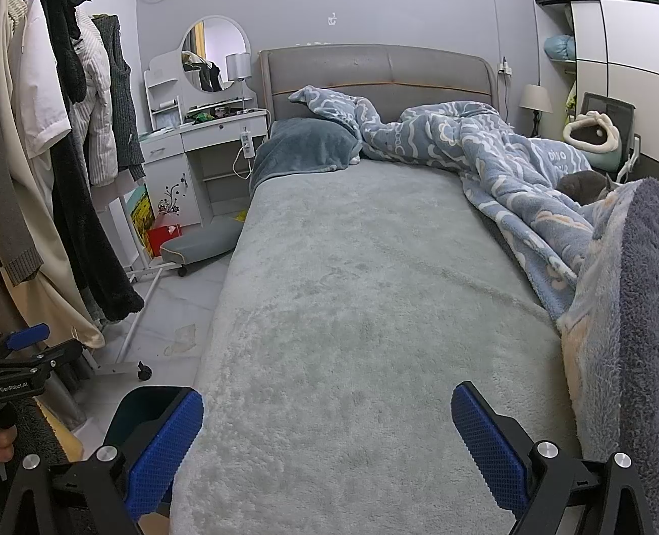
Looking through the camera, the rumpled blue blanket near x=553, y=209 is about 41.9cm away.
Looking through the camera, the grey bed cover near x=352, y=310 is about 38.7cm away.
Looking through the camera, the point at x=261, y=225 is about 68.3cm away.
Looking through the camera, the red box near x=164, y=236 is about 159.1cm away.
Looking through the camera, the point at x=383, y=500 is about 18.2cm away.
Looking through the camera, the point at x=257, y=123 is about 153.7cm away.
